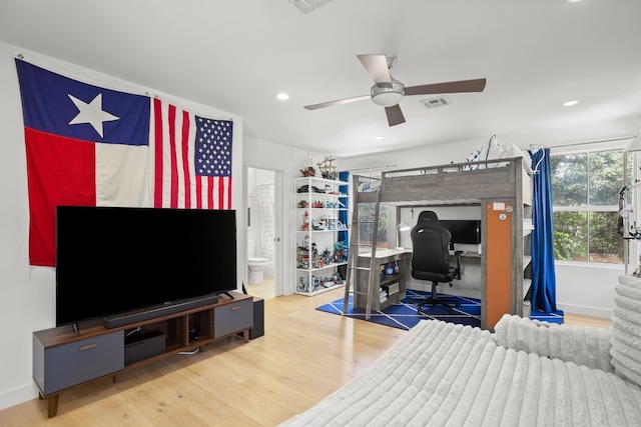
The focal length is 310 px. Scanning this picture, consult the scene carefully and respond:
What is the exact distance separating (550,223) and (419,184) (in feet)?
6.82

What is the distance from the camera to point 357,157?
6402 millimetres

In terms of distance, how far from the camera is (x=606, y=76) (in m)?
2.79

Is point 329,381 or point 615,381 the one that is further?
point 329,381

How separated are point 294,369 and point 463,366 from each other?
5.69 feet

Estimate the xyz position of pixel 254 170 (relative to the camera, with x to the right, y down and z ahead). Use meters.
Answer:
(-1.36, -0.89, 6.45)

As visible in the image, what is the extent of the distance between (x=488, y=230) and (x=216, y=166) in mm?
3129

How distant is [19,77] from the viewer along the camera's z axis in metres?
2.27

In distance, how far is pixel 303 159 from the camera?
18.7 ft

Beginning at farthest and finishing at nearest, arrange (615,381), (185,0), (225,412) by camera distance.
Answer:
(225,412) > (185,0) > (615,381)

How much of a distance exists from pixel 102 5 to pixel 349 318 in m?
3.82

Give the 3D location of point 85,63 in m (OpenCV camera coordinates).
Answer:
(-1.91, -1.22, 2.54)

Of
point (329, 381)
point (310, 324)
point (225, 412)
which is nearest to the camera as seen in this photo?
point (225, 412)

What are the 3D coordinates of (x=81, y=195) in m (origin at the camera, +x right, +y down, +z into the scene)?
(-1.94, -0.15, 2.53)

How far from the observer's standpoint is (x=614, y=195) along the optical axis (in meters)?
4.14

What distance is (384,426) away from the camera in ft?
3.17

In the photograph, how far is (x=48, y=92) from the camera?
94.3 inches

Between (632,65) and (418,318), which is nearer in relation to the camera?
(632,65)

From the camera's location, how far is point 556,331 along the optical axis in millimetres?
1629

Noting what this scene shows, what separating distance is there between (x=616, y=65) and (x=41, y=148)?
4618 millimetres

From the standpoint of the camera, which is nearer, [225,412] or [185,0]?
[185,0]

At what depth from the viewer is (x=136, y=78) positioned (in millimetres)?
2807

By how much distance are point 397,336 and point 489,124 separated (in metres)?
3.05
